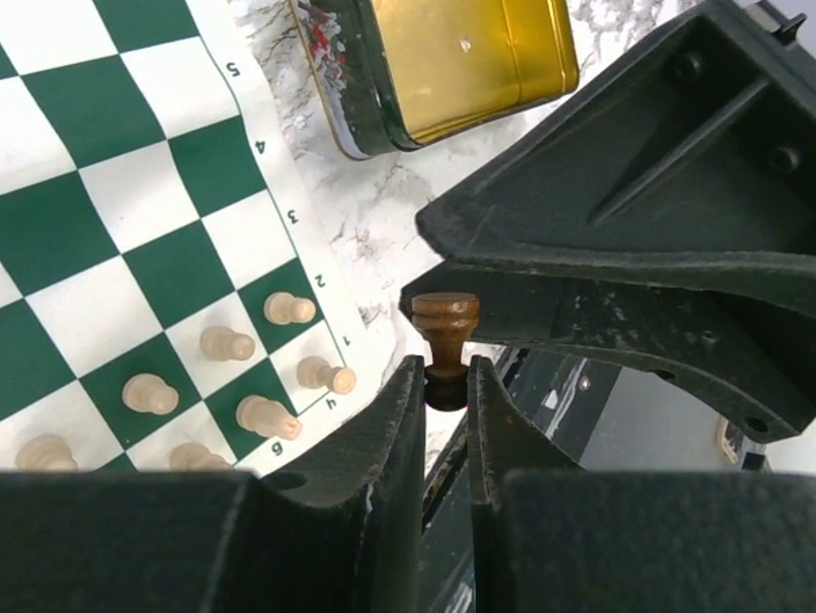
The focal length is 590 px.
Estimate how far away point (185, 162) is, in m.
0.26
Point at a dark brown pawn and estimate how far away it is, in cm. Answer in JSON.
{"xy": [445, 311], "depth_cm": 13.4}
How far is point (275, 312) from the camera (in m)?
0.29
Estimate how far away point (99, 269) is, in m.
0.24
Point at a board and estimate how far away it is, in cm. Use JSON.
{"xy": [106, 219], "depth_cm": 23.6}
